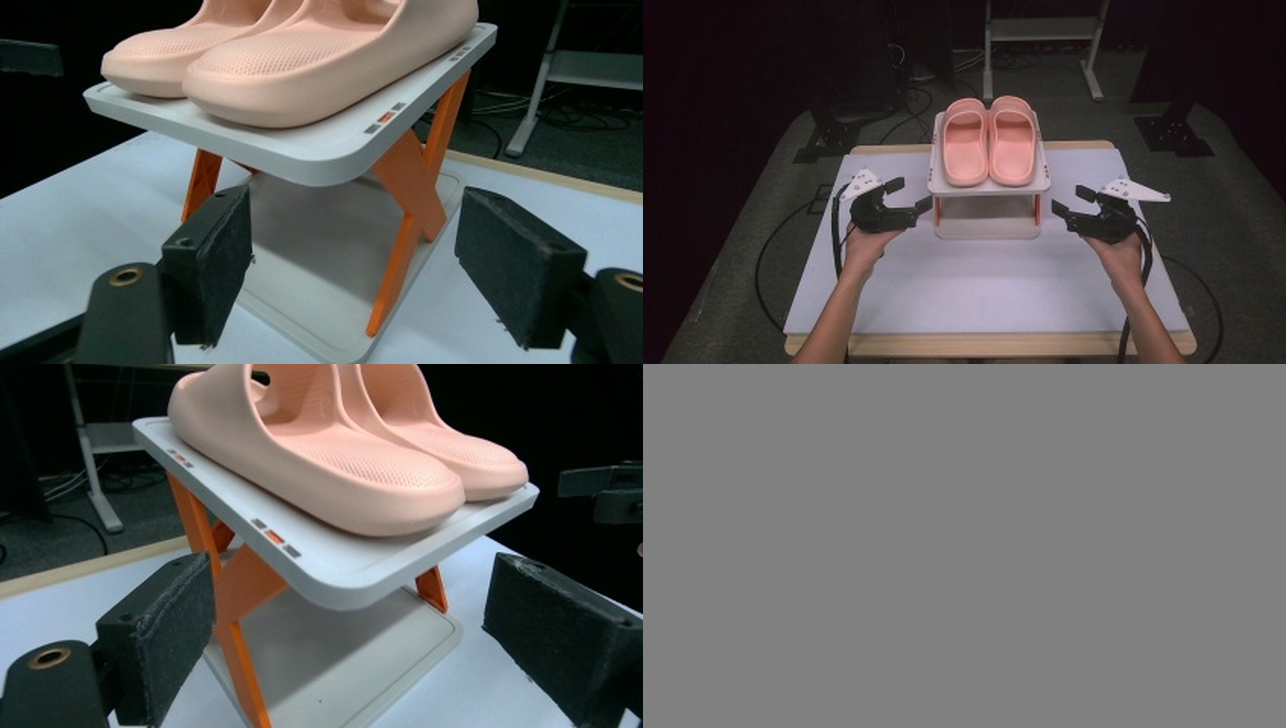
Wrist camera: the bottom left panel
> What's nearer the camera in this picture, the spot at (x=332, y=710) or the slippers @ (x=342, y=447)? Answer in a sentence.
When the spot at (x=332, y=710) and the slippers @ (x=342, y=447) are compared by distance to the camera, the closer is the slippers @ (x=342, y=447).
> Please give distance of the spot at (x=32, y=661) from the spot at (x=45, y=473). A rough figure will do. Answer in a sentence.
The direct distance between the spot at (x=32, y=661) and the spot at (x=45, y=473) works out to 232 centimeters.
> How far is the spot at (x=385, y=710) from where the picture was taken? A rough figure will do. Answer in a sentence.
Relative to the camera, the spot at (x=385, y=710) sits at a depth of 27 centimeters.
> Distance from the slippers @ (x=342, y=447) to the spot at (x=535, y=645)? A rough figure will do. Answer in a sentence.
The actual distance between the spot at (x=535, y=645) and the slippers @ (x=342, y=447) is close to 13 centimeters.
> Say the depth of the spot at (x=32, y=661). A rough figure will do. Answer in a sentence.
The camera sees the spot at (x=32, y=661) at a depth of 6 centimeters.
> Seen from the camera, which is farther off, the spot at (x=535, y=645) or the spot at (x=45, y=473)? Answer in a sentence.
Measured from the camera, the farther of the spot at (x=535, y=645) and the spot at (x=45, y=473) is the spot at (x=45, y=473).
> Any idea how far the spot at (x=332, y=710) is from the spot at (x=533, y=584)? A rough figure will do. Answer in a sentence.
Going straight from the spot at (x=332, y=710) to the spot at (x=533, y=584) covers 22 centimeters.
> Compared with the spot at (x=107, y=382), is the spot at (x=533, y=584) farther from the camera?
no
